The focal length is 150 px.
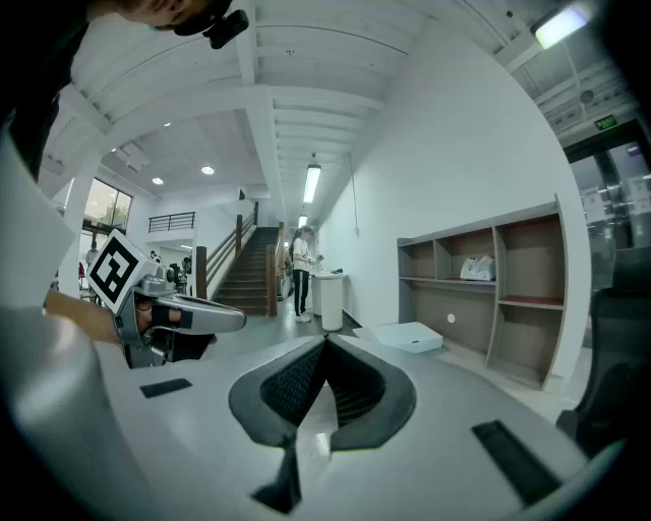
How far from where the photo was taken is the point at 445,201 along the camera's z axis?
73.6 centimetres

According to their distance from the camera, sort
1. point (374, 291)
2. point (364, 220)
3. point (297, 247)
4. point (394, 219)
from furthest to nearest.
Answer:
1. point (297, 247)
2. point (364, 220)
3. point (374, 291)
4. point (394, 219)

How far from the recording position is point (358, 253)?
204.1 cm

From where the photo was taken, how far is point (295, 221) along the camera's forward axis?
4.62 meters

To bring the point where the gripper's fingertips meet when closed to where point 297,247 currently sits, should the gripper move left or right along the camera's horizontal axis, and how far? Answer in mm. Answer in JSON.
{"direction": "left", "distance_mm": 461}

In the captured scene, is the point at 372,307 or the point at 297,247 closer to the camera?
the point at 372,307

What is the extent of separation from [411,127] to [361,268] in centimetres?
156.5

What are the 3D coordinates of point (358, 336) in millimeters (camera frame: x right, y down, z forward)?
(197, 466, 874)

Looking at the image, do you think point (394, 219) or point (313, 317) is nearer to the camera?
point (394, 219)

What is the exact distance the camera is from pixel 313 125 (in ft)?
5.27

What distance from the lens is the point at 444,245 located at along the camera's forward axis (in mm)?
711

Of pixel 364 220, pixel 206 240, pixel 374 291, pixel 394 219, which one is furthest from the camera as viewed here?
pixel 206 240

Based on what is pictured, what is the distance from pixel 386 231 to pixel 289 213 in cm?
377.1

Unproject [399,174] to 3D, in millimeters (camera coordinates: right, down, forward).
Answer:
(611, -717, 1126)

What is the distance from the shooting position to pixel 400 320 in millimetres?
976

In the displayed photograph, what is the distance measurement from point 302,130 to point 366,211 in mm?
1388

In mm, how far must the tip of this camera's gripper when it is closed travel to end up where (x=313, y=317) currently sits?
2638

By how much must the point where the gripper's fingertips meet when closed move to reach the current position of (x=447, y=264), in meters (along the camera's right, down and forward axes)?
(0.659, -0.031, 0.603)

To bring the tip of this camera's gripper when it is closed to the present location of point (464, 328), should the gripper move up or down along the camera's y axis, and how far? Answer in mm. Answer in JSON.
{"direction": "down", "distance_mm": 301}

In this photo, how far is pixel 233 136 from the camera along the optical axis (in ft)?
6.83

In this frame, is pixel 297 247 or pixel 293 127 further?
pixel 297 247

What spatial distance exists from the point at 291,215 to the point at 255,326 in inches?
134.48

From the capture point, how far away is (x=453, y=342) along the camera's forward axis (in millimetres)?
628

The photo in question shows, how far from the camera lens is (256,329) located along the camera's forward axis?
6.807 ft

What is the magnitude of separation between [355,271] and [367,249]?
1.516 ft

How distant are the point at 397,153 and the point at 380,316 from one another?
155.3 centimetres

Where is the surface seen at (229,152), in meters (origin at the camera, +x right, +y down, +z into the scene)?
(-1.957, -2.181, 2.433)
